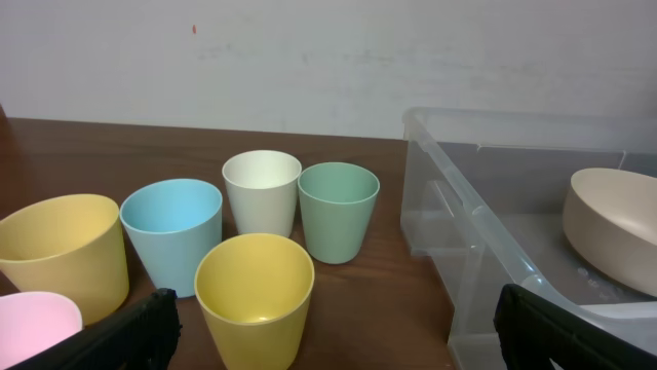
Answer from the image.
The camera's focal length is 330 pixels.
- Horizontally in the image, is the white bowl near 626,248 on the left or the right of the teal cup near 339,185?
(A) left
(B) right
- B
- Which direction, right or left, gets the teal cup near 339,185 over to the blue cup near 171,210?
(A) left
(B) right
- A
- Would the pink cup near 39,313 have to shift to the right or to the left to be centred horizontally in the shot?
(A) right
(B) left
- A
